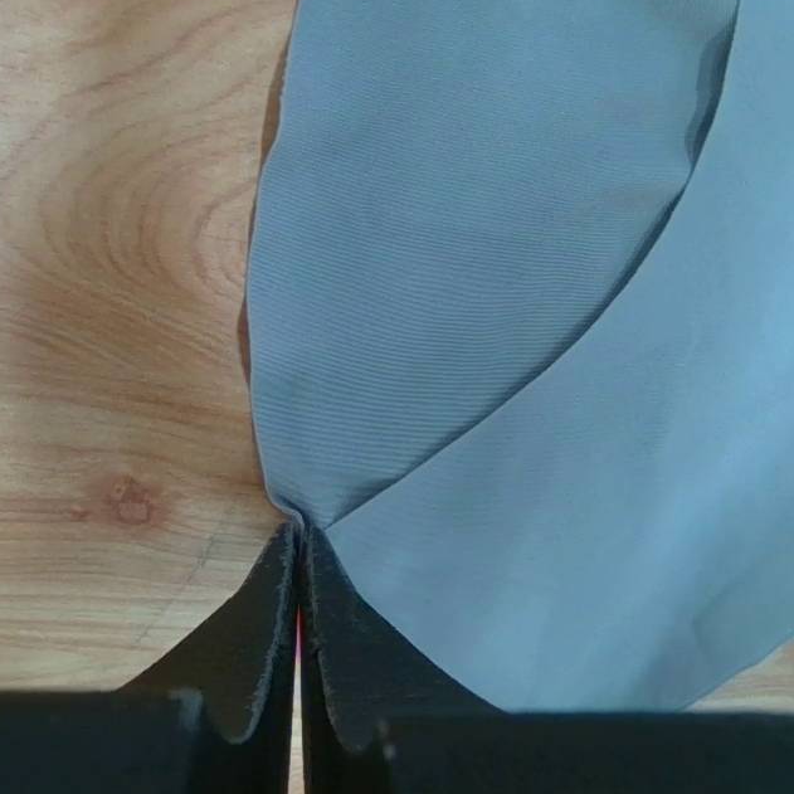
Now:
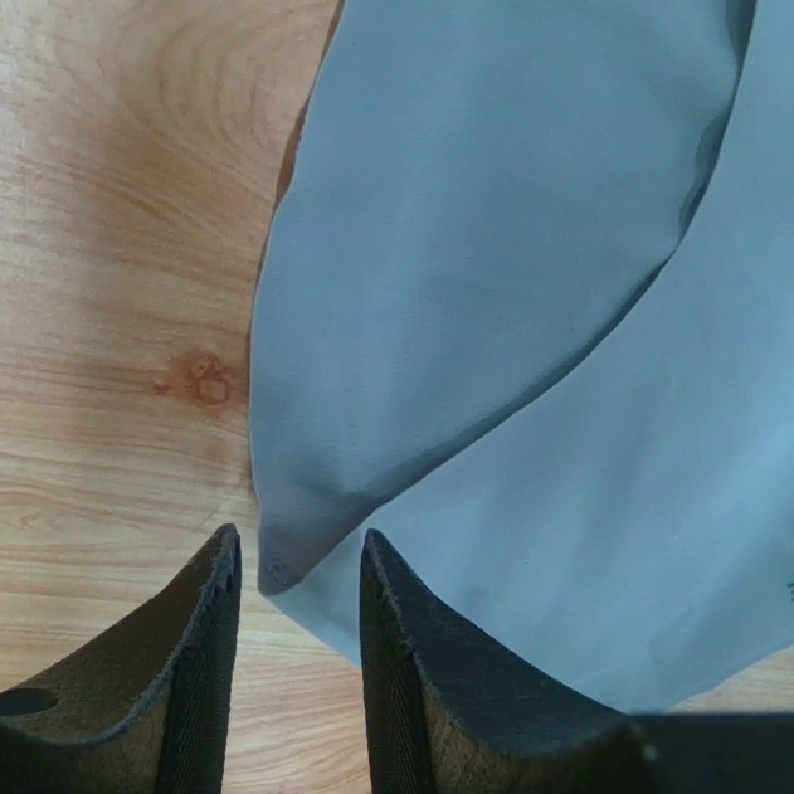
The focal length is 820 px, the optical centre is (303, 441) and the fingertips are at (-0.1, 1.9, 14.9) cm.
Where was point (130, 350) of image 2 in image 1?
[44, 481]
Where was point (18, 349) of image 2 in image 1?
out of view
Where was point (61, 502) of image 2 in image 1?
out of view
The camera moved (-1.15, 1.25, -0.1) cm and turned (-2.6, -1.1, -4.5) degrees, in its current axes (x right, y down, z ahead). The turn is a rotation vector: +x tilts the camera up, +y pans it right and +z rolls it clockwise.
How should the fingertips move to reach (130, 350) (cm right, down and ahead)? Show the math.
Match in image 1: (44, 481)
Lens distortion: small
With the camera's turn undone = (44, 481) rotated by (2.6, 1.1, 4.5) degrees = (60, 424)
Parallax in y = 424 − 350 = 74 px
Pixels from centre = 424 − 441 = -17 px
Depth = (focal length × move down − pixels from centre × move ahead) / parallax = (820 × 1.25 − (-17) × (-0.1)) / 74 = (1025 − 1.7) / 74 = 1023.3 / 74 = 13.8 cm
Right of the camera = (x − centre x) × depth / focal length = (130 − 303) × 13.8 / 820 = -2.9 cm
Down from the camera = (y − centre y) × depth / focal length = (350 − 441) × 13.8 / 820 = -1.5 cm
From the fingertips = (right, down, depth) − fingertips = (-2.9, -1.5, 13.8) − (-0.1, 1.9, 14.9) = (-2.8, -3.4, -1.1) cm
Between the fingers? no
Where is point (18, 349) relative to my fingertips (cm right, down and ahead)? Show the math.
Match in image 1: out of view, so can't triangulate
Depth ≈ 13.6 cm
Right of the camera = (x − centre x) × depth / focal length = (18 − 303) × 13.6 / 820 = -4.7 cm
Down from the camera = (y − centre y) × depth / focal length = (349 − 441) × 13.6 / 820 = -1.5 cm
From the fingertips = (right, down, depth) − fingertips = (-4.7, -1.5, 13.6) − (-0.1, 1.9, 14.9) = (-4.6, -3.4, -1.3) cm
Between the fingers? no
